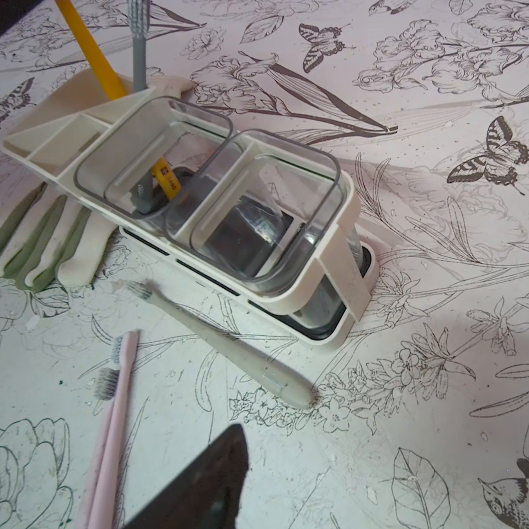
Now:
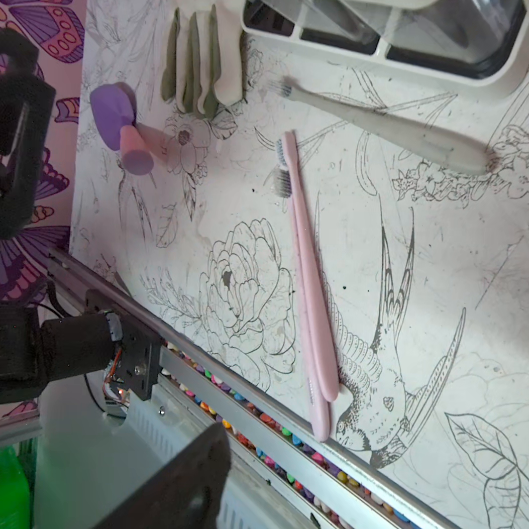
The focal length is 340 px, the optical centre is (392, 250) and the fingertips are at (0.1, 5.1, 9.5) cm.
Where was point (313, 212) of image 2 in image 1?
[133, 419]
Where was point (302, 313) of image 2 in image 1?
out of view
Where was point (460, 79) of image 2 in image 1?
[301, 335]
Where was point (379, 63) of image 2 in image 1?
[241, 302]
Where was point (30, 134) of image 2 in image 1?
out of view
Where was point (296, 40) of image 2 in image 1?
[171, 261]
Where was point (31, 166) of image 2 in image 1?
out of view
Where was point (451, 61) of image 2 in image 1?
[296, 323]
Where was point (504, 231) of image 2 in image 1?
[316, 461]
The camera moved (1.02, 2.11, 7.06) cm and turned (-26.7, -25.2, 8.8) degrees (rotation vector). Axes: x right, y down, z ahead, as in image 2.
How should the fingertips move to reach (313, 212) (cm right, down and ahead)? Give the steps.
Match in image 1: (133, 419)
Lens distortion: small, but non-square pixels can throw off triangulation
Depth by eye ≈ 24.9 cm
Right of the camera ≈ -5.9 cm
Down from the camera ≈ -2.6 cm
Offset = (right, down, depth) − fingertips = (-5.9, -2.6, 24.9) − (0.1, 5.1, 9.5) = (-6.0, -7.7, 15.4) cm
Is that point where the fingertips would close? no
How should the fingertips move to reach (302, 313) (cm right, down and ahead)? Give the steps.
Match in image 1: out of view, so can't triangulate
Depth by eye ≈ 24.2 cm
Right of the camera ≈ -6.4 cm
Down from the camera ≈ 4.2 cm
Offset = (right, down, depth) − fingertips = (-6.4, 4.2, 24.2) − (0.1, 5.1, 9.5) = (-6.5, -0.9, 14.7) cm
Is that point where the fingertips would close? no
